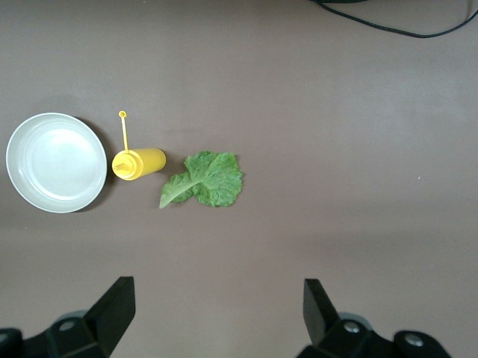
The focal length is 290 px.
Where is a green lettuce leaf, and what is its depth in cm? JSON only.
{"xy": [213, 177], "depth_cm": 56.8}
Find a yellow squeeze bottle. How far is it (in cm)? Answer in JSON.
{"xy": [131, 163], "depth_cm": 43.5}
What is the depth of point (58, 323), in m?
0.105
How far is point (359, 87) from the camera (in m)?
0.560
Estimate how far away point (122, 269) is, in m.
0.616
